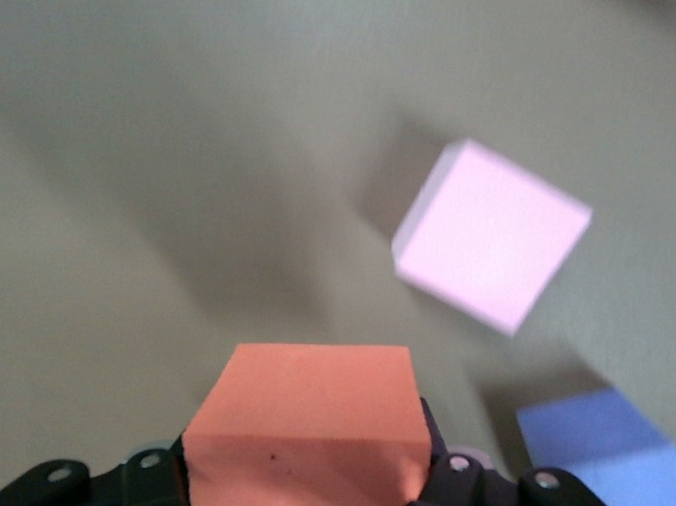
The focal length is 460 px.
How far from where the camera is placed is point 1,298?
293mm

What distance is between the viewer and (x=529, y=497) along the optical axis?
0.099 meters

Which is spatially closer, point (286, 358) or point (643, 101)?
point (286, 358)

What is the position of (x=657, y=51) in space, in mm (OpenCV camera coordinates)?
(160, -101, 228)

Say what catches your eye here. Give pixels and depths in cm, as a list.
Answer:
- orange block (308,426): 11.7 cm

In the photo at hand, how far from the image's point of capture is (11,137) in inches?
10.71

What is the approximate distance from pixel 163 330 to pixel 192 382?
38mm

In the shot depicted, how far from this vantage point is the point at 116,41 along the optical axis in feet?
0.837

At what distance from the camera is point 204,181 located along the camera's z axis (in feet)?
0.868

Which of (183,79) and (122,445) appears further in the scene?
(122,445)

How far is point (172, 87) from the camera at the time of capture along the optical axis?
257mm

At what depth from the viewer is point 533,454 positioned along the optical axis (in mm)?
239

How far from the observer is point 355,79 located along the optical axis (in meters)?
0.245

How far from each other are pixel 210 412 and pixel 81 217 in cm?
20.4

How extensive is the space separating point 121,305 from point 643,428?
29.3 cm

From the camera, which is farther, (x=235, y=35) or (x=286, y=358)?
(x=235, y=35)

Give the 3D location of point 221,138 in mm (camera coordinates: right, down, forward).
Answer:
(-65, -64, 259)

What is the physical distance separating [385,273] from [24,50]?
0.238 m
